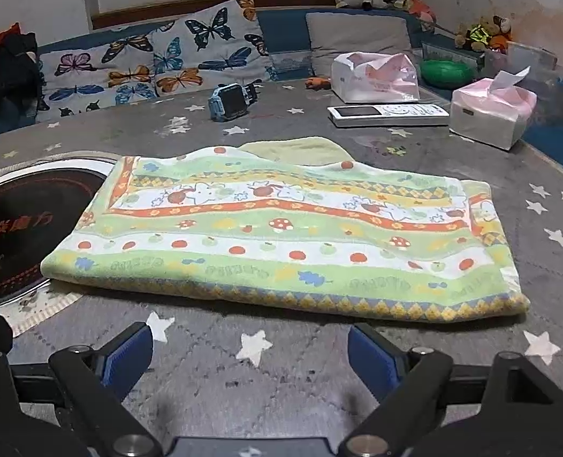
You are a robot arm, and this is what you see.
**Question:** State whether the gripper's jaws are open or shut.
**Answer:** open

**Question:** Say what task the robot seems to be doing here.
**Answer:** folding clothing or cloth

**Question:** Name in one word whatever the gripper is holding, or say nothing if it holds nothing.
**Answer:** nothing

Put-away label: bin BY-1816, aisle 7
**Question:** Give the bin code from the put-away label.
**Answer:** BY-1816

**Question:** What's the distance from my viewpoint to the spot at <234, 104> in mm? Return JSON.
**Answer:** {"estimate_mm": 501}

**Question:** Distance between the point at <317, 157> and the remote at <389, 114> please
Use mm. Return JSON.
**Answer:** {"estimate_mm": 165}

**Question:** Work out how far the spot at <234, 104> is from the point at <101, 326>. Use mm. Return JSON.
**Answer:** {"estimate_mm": 364}

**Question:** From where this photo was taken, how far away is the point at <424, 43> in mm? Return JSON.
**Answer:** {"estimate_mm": 2059}

